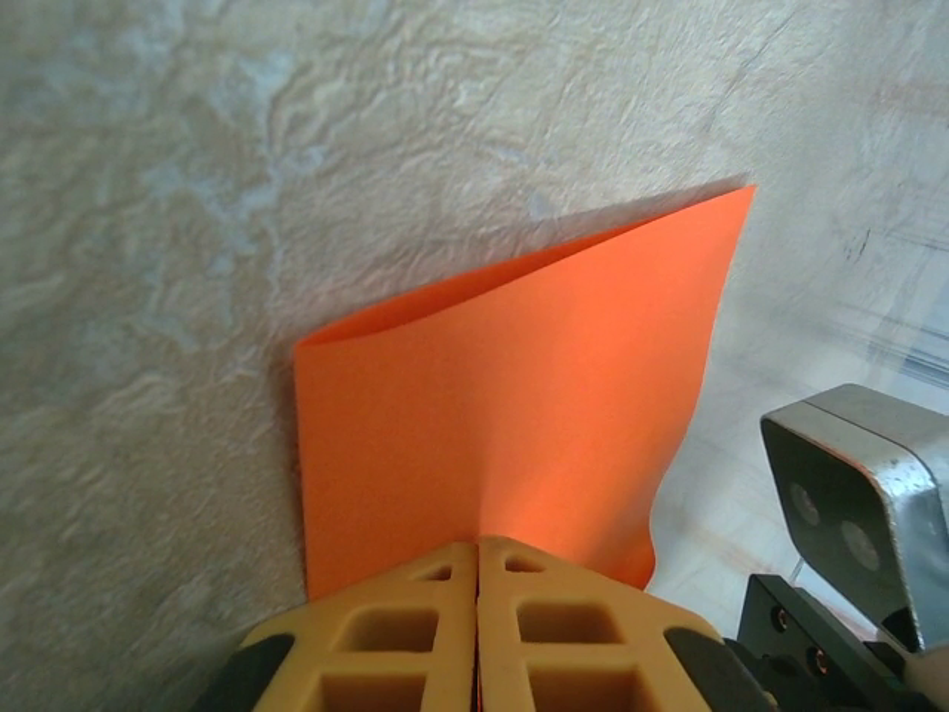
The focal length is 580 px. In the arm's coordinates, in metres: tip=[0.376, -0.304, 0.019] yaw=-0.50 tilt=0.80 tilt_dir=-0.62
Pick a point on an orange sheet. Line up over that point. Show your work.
Orange sheet: at (512, 399)
Spot straight below the gripper: (468, 559)
Offset right in the image ≈ 0.007 m
Offset up in the image ≈ 0.030 m
Image right, in the arm's axes = (cos(yaw), sin(yaw)) = (cos(-0.50), sin(-0.50)) = (0.878, -0.479)
Image up, in the arm's axes = (-sin(yaw), cos(yaw)) = (0.479, 0.878)
Move = offset right × image right + offset up × image up = 0.007 × (0.878, -0.479) + 0.030 × (0.479, 0.878) = (0.021, 0.023) m
Target = tip + move = (0.376, -0.304) + (0.021, 0.023) = (0.397, -0.281) m
Length of the move = √(0.021² + 0.023²) = 0.031 m
Already lined up (within 0.02 m)? 0.031 ≥ 0.02, so no
